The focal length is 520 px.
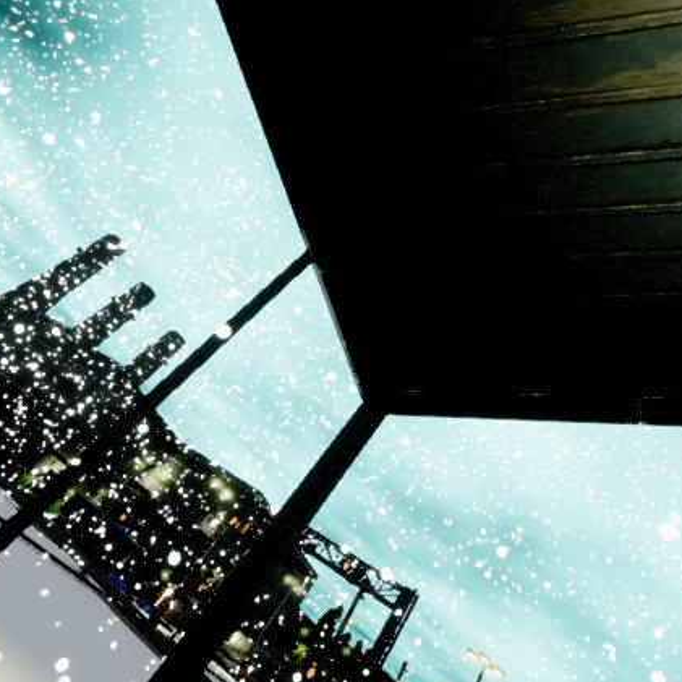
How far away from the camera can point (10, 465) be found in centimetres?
5937

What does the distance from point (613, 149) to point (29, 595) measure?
2223cm

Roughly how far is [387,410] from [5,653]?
10.9m

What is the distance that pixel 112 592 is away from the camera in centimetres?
3745

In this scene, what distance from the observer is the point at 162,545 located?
56.6 meters

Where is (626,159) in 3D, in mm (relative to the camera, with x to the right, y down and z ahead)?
(2188, -1393, 3615)

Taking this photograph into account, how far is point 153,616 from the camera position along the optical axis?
41.5 meters

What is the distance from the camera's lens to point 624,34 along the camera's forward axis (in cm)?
302

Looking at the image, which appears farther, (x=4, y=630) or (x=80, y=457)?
(x=4, y=630)

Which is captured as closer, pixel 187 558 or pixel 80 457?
pixel 80 457

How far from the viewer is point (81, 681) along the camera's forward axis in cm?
1517

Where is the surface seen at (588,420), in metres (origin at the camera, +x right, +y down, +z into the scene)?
(2.96, 0.91, 6.01)

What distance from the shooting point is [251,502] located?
64613 mm

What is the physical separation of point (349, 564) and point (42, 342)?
58507 millimetres

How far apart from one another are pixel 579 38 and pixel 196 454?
74686mm

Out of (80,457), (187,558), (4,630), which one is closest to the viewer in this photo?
(80,457)

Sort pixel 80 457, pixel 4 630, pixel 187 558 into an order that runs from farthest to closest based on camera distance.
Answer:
pixel 187 558
pixel 4 630
pixel 80 457

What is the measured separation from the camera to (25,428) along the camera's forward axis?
60.8 metres

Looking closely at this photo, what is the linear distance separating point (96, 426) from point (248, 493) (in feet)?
63.3

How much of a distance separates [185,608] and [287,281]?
60071 millimetres

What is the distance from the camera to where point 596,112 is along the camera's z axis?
11.2 feet

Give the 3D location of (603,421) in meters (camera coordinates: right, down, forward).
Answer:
(3.12, 0.93, 5.96)
